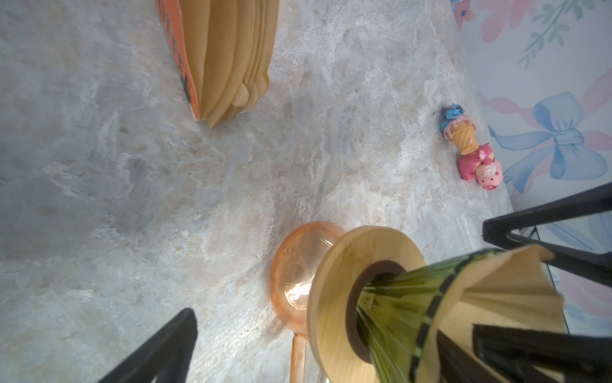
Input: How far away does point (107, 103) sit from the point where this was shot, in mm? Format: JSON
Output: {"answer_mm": 167}
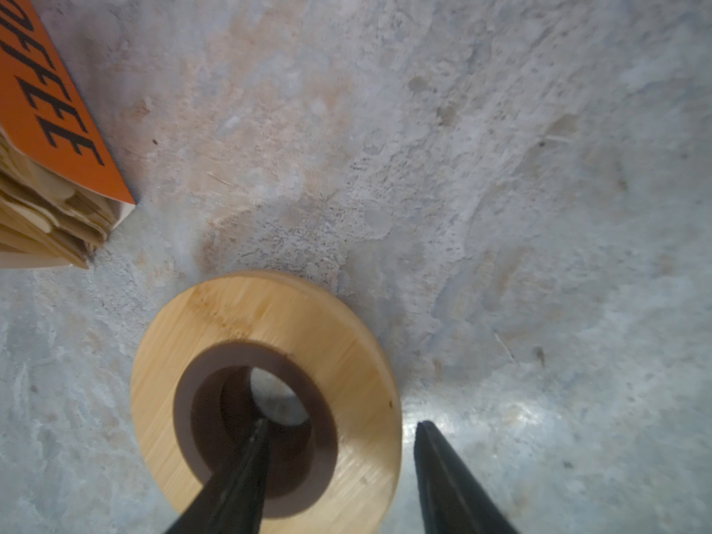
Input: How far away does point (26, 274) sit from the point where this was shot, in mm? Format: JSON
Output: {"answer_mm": 145}
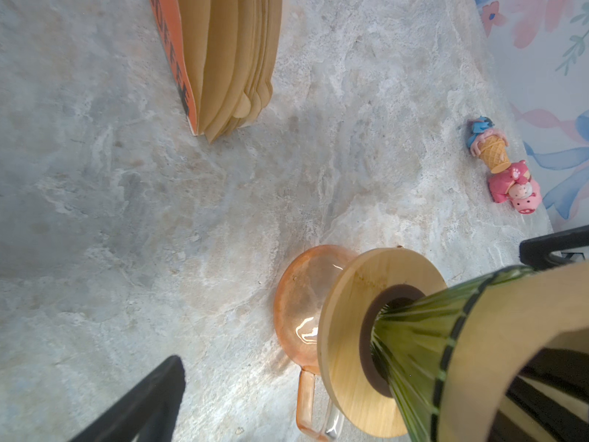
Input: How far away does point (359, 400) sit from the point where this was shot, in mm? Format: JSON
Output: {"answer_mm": 129}
